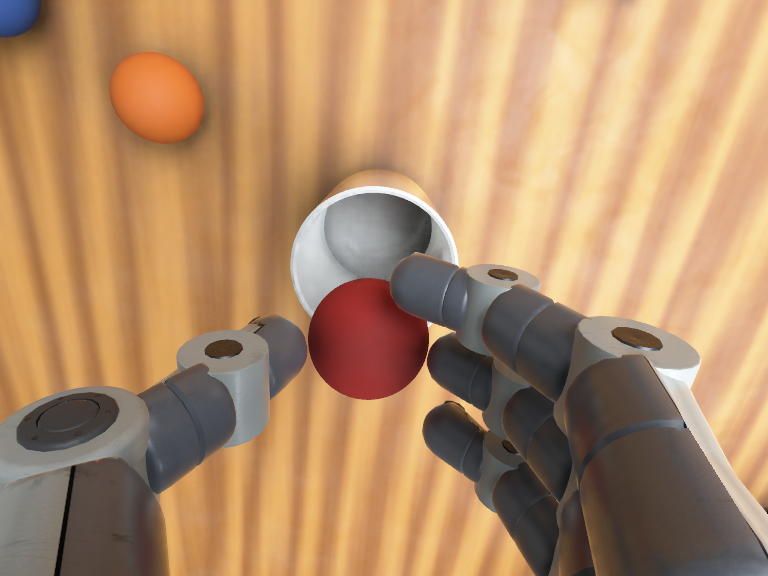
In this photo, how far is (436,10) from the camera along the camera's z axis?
257 mm

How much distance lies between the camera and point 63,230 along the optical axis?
1.016ft

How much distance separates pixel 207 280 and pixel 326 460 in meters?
0.192

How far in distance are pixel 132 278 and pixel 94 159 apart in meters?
0.087

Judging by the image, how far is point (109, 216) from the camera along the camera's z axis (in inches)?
12.03

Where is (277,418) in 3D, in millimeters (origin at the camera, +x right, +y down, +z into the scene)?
(-92, 113, 370)

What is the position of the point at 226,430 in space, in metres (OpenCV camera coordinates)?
(-0.042, 0.038, 0.115)

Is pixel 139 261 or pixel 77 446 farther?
pixel 139 261

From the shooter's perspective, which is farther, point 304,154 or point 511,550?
point 511,550

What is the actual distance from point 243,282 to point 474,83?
213 mm

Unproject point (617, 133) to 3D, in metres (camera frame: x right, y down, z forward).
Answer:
(0.155, -0.102, 0.282)

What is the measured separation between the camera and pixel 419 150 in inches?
11.31

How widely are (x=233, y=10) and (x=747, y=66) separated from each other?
320 mm

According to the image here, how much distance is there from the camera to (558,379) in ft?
0.312

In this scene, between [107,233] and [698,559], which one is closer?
[698,559]

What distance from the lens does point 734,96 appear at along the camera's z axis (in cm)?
27.4

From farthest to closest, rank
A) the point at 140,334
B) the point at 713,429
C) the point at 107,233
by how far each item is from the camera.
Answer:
the point at 713,429, the point at 140,334, the point at 107,233

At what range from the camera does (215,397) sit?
11.2cm

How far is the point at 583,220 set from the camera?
0.998 feet

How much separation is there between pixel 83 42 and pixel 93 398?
0.274 m

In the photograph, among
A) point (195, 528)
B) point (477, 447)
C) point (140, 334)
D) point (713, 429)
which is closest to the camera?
point (477, 447)

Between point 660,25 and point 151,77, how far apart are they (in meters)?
0.299

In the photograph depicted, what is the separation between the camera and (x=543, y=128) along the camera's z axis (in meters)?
0.282
